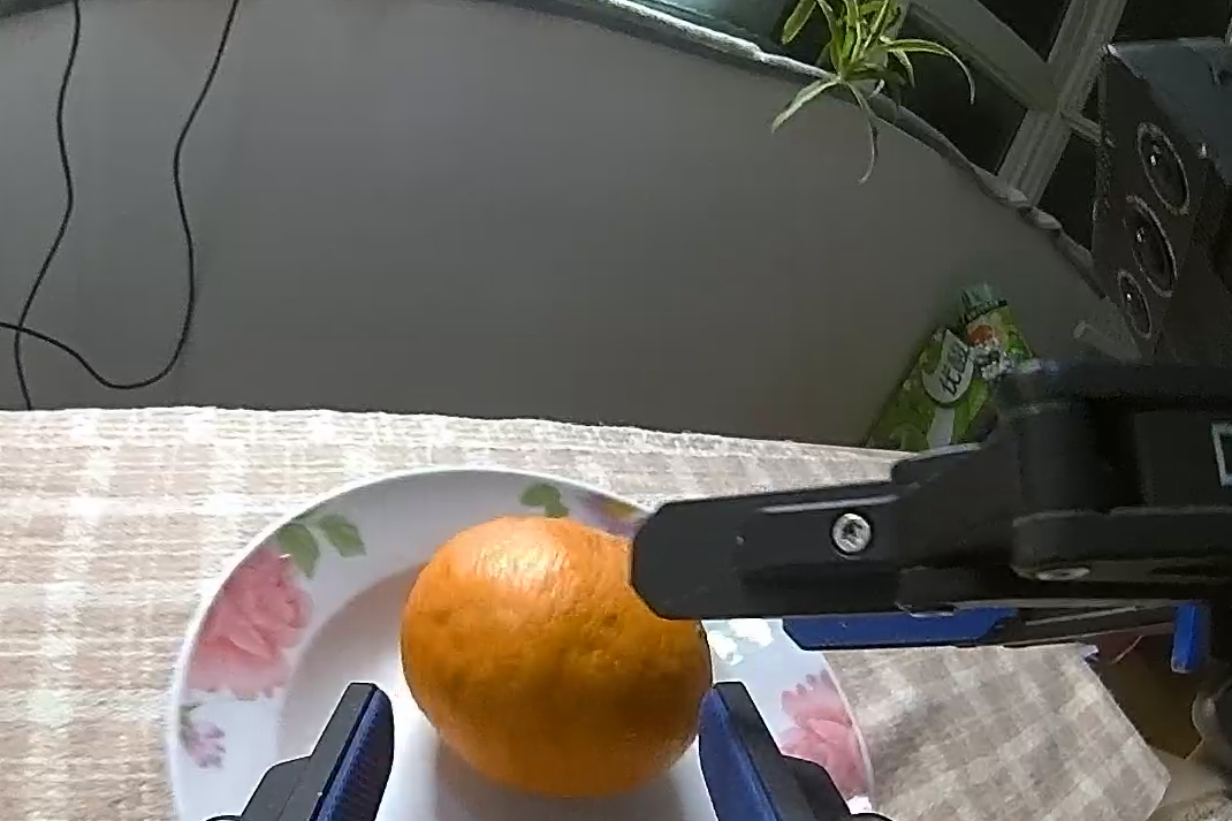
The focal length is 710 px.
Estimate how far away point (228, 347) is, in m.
0.525
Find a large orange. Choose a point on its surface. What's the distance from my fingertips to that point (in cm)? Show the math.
Where the fingertips would meet: pixel (547, 700), depth ≈ 13.1 cm
Large orange: pixel (539, 662), depth ≈ 13.3 cm
Forward = object depth - fingertip depth = 13.3 - 13.1 = 0.2 cm
Right of the fingertips ≈ -0.2 cm
Down from the fingertips ≈ -0.7 cm
Distance = √(forward² + right² + down²) = √(0.2² + (-0.2)² + (-0.7)²) = 0.8 cm
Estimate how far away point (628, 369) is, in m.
0.675
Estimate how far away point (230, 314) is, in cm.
50.6
